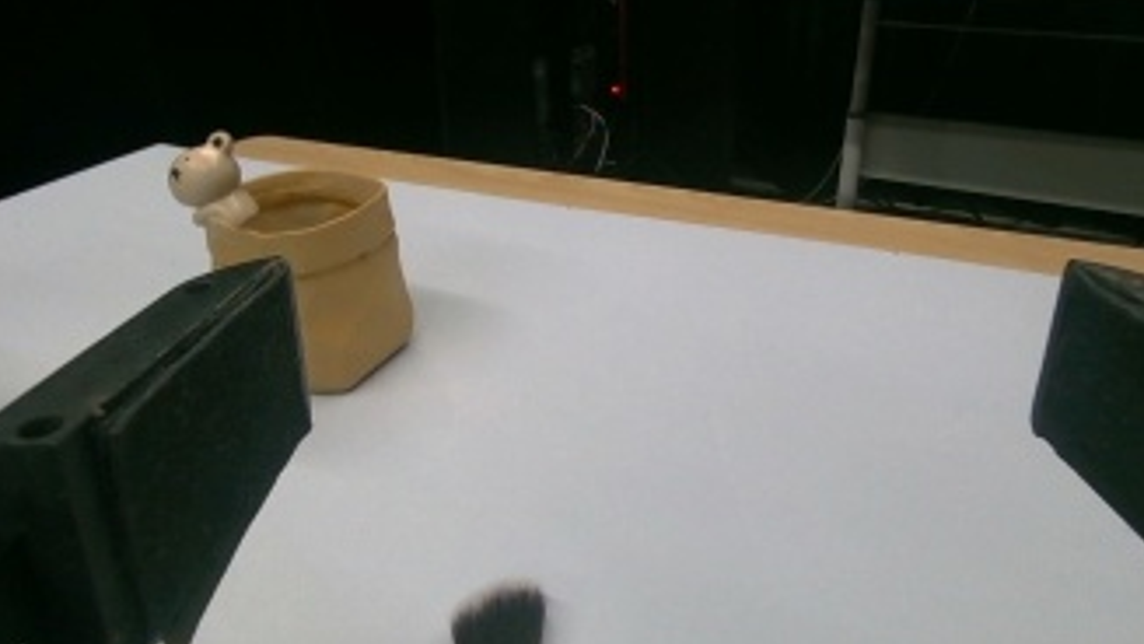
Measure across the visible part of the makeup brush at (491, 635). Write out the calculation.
Real size ≈ 2.5 cm
Endpoints: (453, 635), (540, 635)
Size in pixels = 540 − 453 = 87 px
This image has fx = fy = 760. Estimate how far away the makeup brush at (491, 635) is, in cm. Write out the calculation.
Depth = focal length × real size ÷ size in pixels = 760 × 2.5 ÷ 87 = 21.8 cm
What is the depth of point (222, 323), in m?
0.07
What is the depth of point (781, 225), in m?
0.49
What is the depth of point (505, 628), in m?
0.21
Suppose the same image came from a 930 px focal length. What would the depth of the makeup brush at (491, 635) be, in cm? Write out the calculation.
Depth = focal length × real size ÷ size in pixels = 930 × 2.5 ÷ 87 = 26.7 cm
